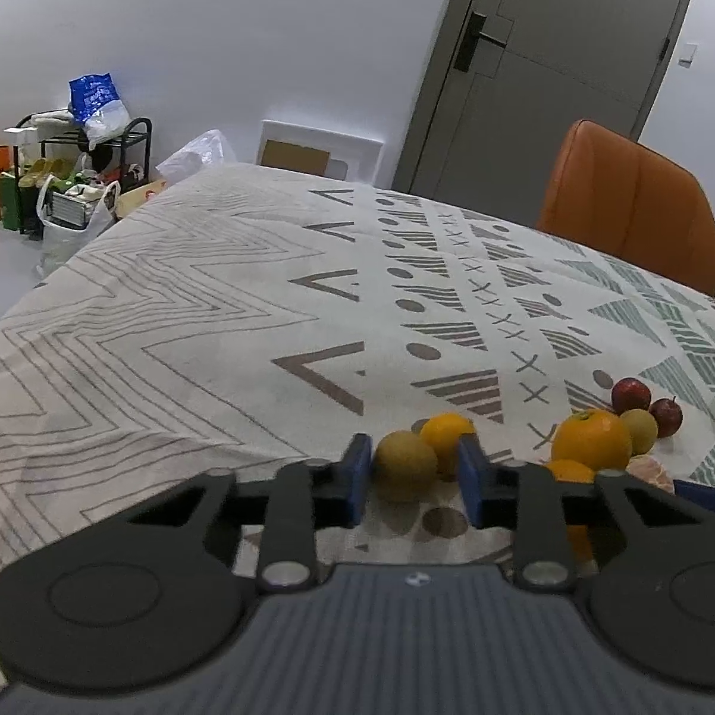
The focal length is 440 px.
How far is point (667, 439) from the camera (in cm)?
24.2
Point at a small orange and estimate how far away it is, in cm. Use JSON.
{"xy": [442, 431], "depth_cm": 17.4}
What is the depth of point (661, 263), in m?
0.795
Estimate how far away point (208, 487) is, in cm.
8.4
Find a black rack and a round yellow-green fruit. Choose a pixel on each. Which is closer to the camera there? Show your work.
Black rack: at (138, 133), depth ≈ 131.6 cm
Round yellow-green fruit: at (405, 461), depth ≈ 15.6 cm
Compare the depths: 15.6 < 131.6
Closer to the camera: round yellow-green fruit
